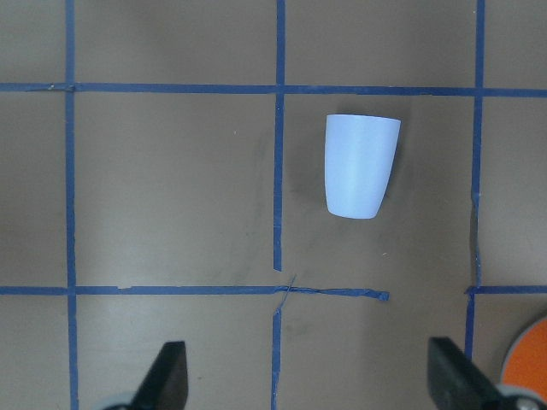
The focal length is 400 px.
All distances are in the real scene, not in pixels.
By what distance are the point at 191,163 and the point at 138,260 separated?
0.434ft

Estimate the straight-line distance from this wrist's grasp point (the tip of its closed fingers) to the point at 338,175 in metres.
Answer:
0.281

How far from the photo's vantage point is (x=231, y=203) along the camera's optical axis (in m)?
0.474

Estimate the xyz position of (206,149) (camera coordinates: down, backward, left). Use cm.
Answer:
(-6.6, -46.9, 8.1)

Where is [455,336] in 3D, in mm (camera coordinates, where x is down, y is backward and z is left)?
(164, -493, -224)

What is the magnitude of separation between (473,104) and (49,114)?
500 mm

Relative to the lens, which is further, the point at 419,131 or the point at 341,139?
the point at 419,131

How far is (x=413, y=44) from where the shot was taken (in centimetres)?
46.7

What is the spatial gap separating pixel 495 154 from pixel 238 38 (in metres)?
0.335

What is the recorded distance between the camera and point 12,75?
456 mm

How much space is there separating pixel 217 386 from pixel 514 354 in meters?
0.362

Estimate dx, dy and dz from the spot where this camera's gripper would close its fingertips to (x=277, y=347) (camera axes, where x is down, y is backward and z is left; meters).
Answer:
(0.117, -0.327, 0.009)

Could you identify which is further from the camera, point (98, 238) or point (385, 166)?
point (98, 238)

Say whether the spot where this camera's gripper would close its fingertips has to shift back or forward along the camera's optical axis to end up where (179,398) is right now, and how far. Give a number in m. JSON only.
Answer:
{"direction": "back", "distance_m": 0.024}

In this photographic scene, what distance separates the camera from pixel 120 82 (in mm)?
461

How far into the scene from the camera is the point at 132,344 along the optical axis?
0.482 meters

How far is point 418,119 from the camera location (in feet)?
1.557

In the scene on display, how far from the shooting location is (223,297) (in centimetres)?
48.1

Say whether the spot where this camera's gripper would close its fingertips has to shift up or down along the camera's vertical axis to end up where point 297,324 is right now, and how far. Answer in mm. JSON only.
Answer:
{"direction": "down", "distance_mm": 88}

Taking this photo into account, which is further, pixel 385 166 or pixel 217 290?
pixel 217 290

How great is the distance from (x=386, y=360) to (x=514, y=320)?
167mm

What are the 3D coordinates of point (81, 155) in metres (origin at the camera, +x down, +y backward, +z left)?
(-0.058, -0.465, 0.226)

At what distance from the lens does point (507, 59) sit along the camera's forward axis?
471 millimetres

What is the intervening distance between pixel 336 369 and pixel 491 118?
0.358 metres

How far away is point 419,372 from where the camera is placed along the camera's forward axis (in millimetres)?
494
